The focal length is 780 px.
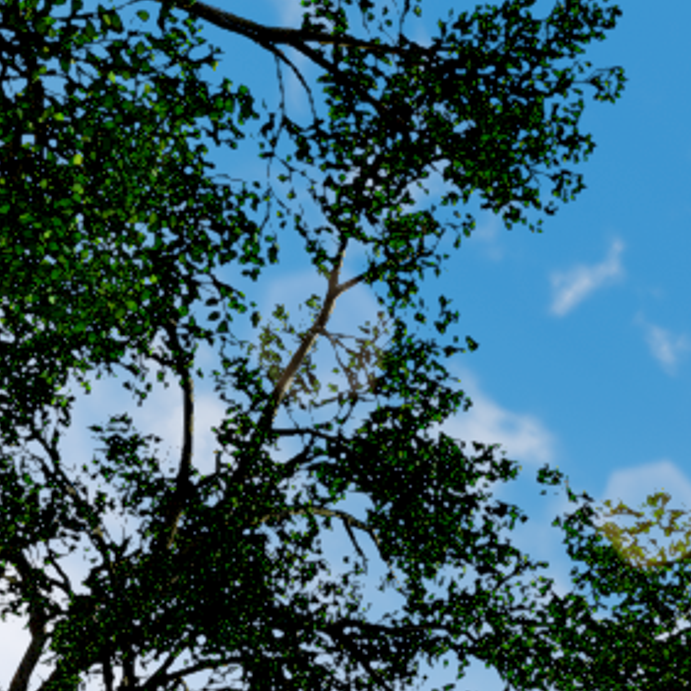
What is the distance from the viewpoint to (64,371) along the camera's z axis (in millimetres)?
18420

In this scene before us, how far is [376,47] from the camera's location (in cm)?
1018

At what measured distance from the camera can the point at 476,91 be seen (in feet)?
34.5

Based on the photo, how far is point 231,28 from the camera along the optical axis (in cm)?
960

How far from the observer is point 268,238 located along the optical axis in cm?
707

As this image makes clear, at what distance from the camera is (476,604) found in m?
18.7

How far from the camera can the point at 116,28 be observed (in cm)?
621
